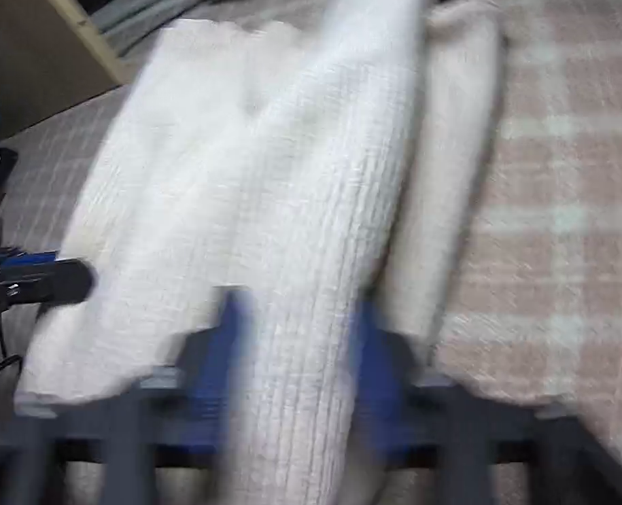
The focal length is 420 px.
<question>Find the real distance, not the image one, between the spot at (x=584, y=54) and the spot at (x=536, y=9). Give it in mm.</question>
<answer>About 34 mm, straight-line.</answer>
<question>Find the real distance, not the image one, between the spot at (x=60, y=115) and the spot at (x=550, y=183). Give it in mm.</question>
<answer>About 452 mm, straight-line.</answer>
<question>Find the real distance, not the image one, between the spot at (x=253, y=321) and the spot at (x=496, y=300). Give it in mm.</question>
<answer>About 74 mm, straight-line.</answer>
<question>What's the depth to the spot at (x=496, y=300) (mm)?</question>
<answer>It's about 121 mm away.</answer>
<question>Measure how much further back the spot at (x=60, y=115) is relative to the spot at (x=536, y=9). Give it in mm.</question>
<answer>Just about 234 mm.</answer>
